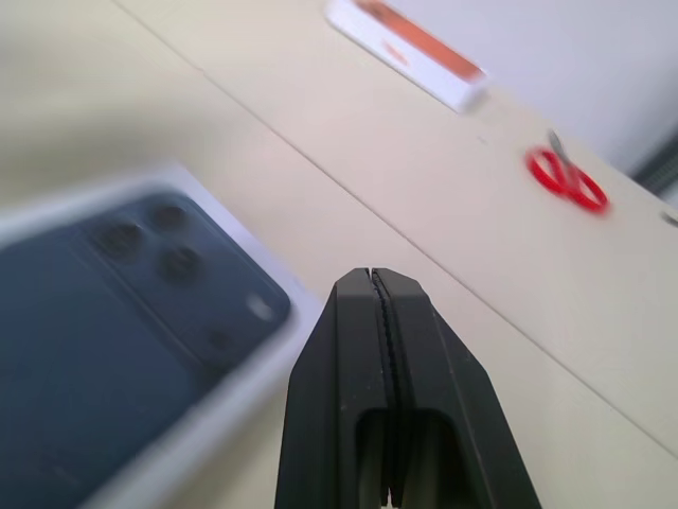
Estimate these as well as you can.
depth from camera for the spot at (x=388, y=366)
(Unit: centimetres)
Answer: Approx. 7 cm.
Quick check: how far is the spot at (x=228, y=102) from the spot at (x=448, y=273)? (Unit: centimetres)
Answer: Approx. 20 cm.
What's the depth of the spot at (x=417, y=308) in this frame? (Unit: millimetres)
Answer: Approx. 74 mm.
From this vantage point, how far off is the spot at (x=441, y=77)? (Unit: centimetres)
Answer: Approx. 47 cm.
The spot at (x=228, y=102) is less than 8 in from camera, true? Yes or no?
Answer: No.
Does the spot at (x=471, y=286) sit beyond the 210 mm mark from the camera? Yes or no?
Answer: Yes.
